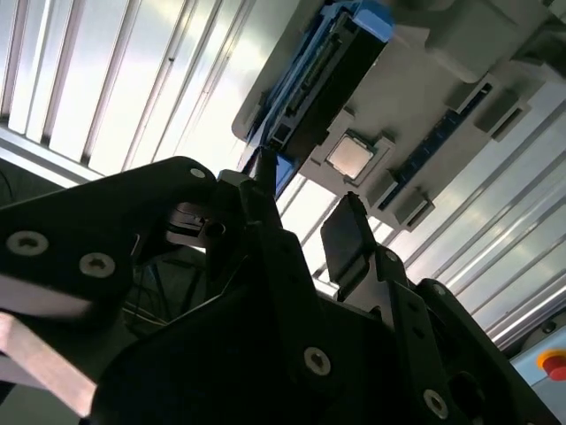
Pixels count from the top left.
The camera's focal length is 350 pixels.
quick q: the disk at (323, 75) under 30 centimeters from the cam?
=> Yes
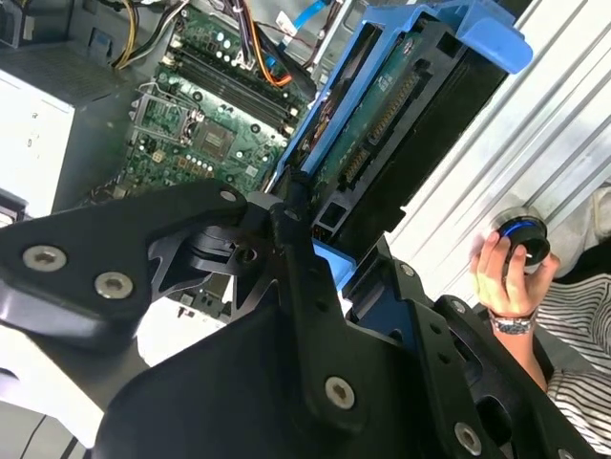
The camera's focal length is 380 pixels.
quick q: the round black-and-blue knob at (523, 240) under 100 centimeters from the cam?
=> Yes
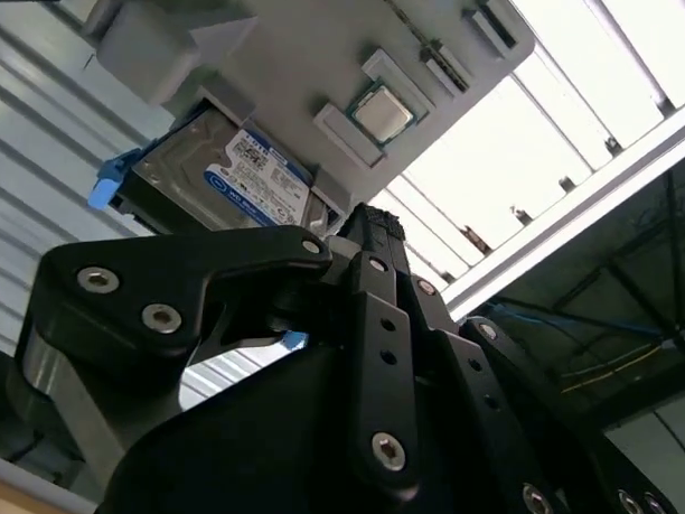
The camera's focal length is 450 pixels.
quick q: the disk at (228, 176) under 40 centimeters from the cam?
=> Yes
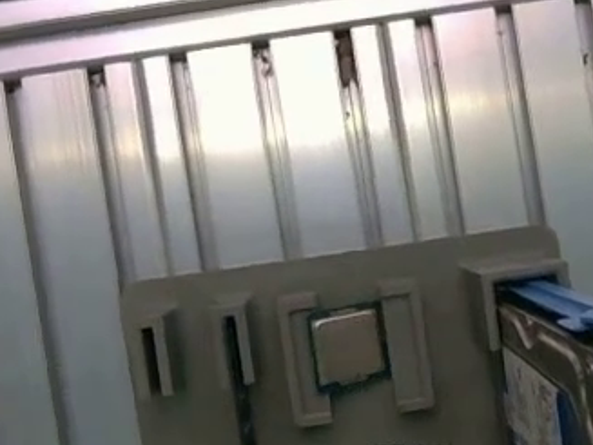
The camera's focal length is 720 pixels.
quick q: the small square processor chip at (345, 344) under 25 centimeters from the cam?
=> No
